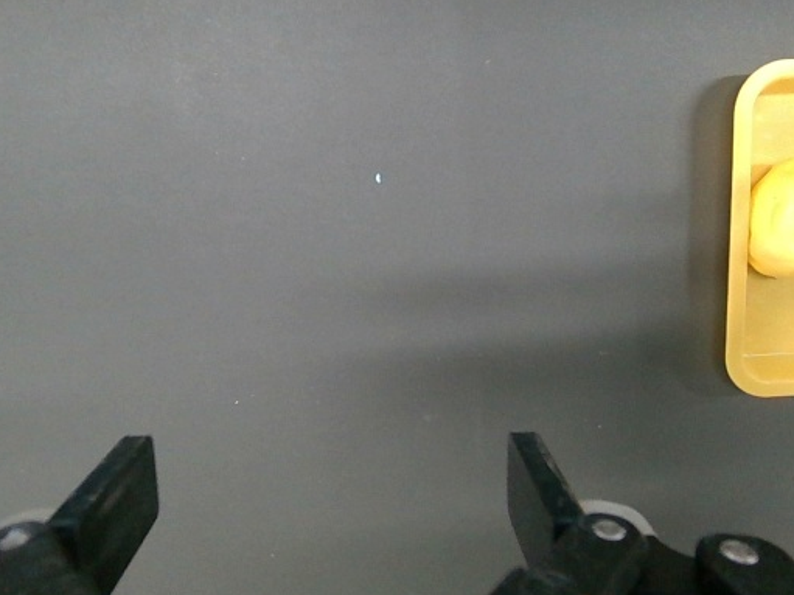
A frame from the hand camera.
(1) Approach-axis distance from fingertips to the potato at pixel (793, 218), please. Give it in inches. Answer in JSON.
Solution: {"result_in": 11.1}
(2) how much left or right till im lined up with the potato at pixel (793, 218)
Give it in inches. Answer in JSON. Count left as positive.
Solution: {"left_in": -12.6}
